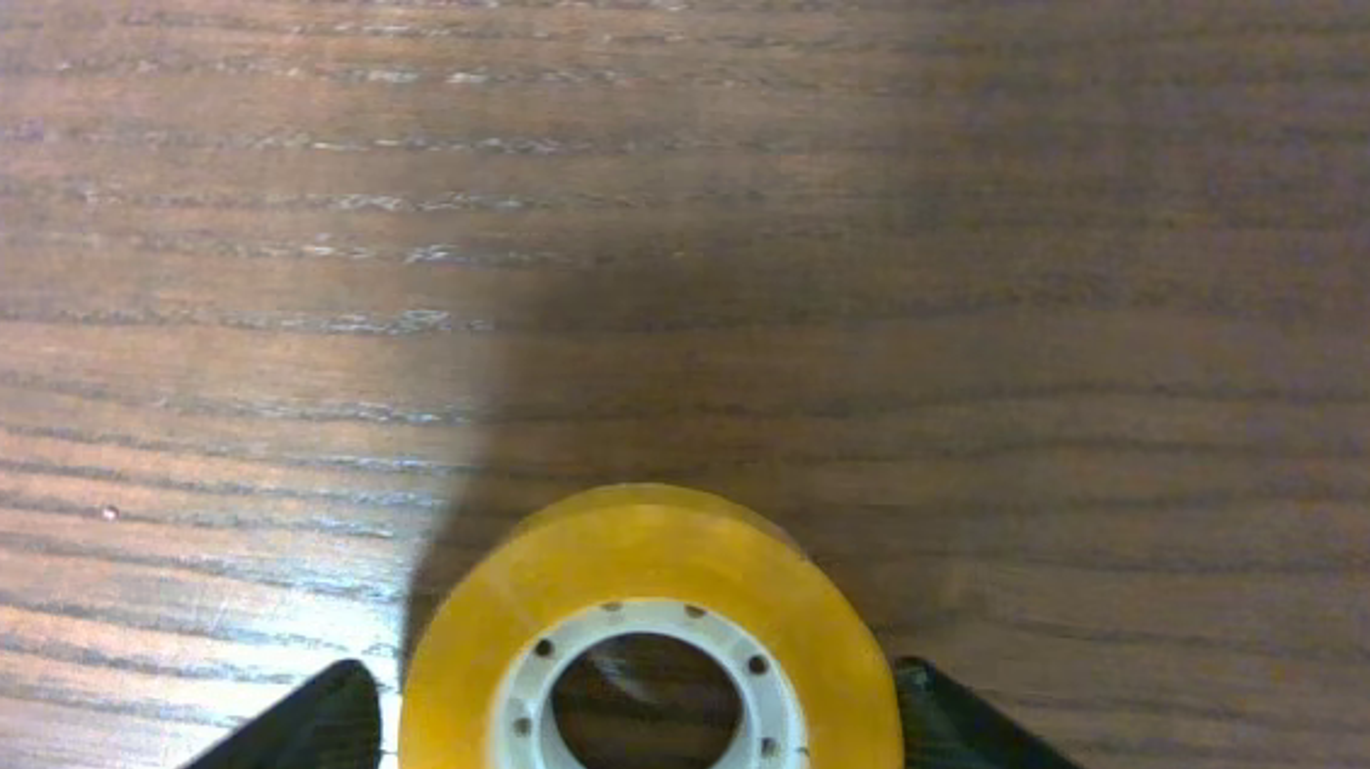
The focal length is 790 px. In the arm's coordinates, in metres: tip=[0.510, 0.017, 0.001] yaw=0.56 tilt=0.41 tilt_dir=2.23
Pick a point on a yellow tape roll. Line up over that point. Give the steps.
Yellow tape roll: pixel (634, 544)
Going straight down, the gripper lands at: (620, 693)
Offset right in the picture ≈ 0.003 m
Offset up in the picture ≈ 0.023 m
Picture right, in the arm's axes = (cos(yaw), sin(yaw)) = (cos(0.56), sin(0.56)) = (0.847, 0.531)
Picture up, in the arm's axes = (-sin(yaw), cos(yaw)) = (-0.531, 0.847)
Move = offset right × picture right + offset up × picture up = 0.003 × (0.847, 0.531) + 0.023 × (-0.531, 0.847) = (-0.010, 0.021) m
New position = tip + move = (0.510, 0.017) + (-0.010, 0.021) = (0.500, 0.038) m
Length of the move = √((-0.010)² + 0.021²) = 0.023 m
Lined up to begin with (within 0.02 m)? 0.023 ≥ 0.02, so no
